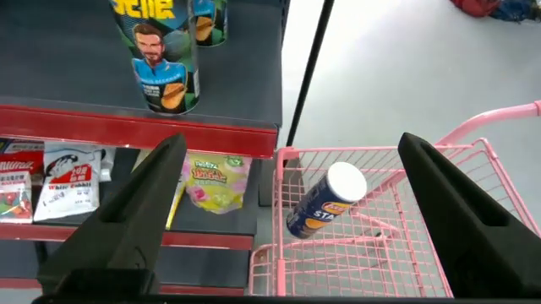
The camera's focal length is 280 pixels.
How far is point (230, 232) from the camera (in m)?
0.67
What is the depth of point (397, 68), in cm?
194.9
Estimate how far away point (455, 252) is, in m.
0.09
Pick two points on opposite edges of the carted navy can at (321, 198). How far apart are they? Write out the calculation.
Physical span ≈ 6.6 cm
Edges: (311, 188), (338, 215)
Span in the image = sqrt((338 - 311)^2 + (215 - 188)^2) = 38 px
